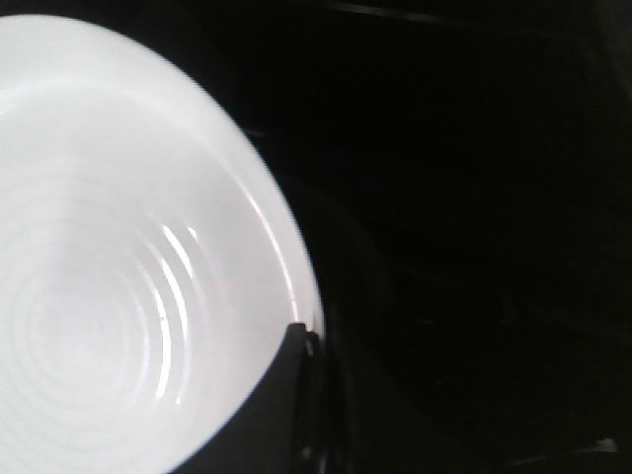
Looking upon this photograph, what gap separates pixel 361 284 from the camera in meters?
0.169

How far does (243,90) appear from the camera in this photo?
0.197m

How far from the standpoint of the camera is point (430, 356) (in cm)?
15.8

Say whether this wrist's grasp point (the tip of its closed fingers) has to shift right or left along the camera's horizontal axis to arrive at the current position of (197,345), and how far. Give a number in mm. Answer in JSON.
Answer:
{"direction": "left", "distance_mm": 36}

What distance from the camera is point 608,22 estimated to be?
0.151 m

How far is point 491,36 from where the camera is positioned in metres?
0.171

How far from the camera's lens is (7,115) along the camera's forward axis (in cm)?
14.7

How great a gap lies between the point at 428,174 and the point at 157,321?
0.101m

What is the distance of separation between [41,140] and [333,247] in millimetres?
99

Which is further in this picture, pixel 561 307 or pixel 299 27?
pixel 299 27

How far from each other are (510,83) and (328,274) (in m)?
0.090

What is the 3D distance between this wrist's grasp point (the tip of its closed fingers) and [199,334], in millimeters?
44

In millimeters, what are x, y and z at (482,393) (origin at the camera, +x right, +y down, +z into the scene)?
(51, 52, 152)

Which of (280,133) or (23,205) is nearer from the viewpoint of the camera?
(23,205)

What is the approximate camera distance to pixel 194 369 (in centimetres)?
14.2

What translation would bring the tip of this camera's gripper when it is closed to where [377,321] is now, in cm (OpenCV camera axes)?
(1.9, 0.0, 4.8)

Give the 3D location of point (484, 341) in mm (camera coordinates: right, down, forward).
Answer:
(52, 36, 154)

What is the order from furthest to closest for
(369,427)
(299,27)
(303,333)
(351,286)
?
(299,27)
(351,286)
(303,333)
(369,427)

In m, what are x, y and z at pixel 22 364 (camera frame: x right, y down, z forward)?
(-0.094, 0.044, 0.154)

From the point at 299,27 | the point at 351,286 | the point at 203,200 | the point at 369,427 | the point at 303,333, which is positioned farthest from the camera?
the point at 299,27

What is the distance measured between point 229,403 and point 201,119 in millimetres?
80

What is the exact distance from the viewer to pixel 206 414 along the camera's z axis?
0.140 meters

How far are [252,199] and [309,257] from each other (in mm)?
47

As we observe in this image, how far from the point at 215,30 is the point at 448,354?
0.159 metres

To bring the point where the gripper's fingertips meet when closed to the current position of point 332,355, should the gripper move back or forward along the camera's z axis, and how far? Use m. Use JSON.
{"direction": "back", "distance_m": 0.019}

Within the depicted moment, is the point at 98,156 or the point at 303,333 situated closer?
the point at 303,333

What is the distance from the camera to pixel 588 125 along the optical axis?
15.6 centimetres
